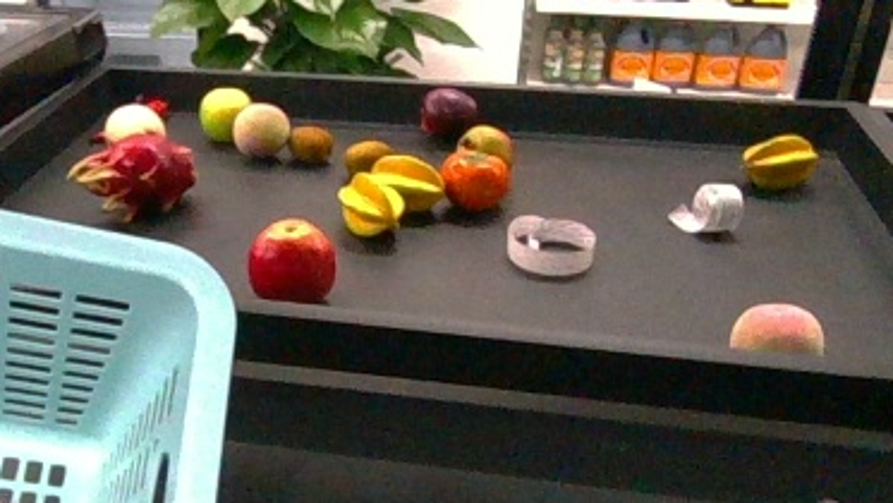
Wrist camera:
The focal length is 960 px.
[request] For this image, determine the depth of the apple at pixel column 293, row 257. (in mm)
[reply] 1001 mm
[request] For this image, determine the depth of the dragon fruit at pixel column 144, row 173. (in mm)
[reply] 1188 mm
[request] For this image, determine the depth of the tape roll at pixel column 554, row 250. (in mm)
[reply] 1132 mm
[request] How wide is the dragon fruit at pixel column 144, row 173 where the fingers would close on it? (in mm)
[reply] 110 mm
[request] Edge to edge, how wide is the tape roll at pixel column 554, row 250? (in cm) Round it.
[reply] 10 cm
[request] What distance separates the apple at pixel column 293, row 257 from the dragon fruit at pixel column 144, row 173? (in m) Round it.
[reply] 0.29 m
